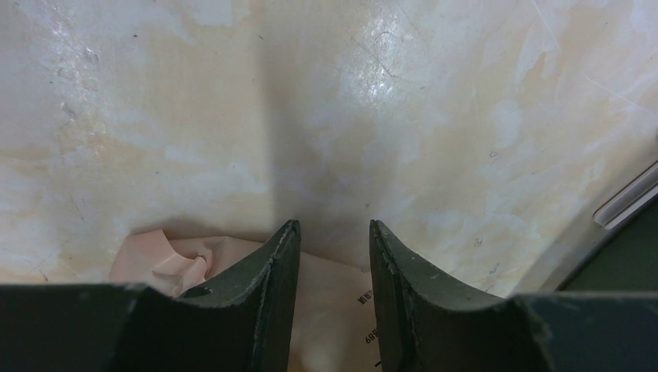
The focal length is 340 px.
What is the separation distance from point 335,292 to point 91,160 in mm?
114

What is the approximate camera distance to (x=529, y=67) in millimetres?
133

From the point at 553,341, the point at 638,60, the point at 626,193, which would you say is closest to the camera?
the point at 553,341

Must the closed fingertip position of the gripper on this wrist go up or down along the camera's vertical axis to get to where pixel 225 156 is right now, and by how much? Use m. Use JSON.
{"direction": "up", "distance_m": 0.030}

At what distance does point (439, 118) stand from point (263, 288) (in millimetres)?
98

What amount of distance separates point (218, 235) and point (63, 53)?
83 millimetres

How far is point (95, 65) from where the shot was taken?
0.096m

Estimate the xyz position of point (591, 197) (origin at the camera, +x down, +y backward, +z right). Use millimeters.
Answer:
(7, -198, 154)

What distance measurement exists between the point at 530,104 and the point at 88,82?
16.5cm

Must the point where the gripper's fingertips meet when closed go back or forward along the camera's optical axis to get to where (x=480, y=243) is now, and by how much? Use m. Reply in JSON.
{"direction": "forward", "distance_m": 0.049}

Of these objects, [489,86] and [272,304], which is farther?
[489,86]

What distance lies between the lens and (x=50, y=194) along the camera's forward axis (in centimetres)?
11.5

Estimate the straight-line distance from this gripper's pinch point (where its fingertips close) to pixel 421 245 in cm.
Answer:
6.1

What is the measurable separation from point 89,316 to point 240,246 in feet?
0.374

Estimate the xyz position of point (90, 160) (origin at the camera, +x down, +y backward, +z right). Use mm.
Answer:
(-9, -112, -82)

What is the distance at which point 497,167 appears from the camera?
0.163m

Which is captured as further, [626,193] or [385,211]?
[626,193]

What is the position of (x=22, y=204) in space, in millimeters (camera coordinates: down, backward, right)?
(6, -115, -108)

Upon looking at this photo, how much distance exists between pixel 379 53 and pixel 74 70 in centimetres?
9.3

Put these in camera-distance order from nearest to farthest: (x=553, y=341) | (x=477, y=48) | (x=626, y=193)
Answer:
1. (x=553, y=341)
2. (x=477, y=48)
3. (x=626, y=193)

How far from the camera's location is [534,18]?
0.121m

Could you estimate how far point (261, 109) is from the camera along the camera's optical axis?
116mm

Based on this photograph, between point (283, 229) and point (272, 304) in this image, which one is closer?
point (272, 304)

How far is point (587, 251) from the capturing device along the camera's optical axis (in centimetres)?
23.6

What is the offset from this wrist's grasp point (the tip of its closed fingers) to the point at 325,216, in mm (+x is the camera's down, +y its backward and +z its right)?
(-5, -5, -4)

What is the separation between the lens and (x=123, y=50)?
0.314 feet

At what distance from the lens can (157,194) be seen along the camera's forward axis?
12.6cm
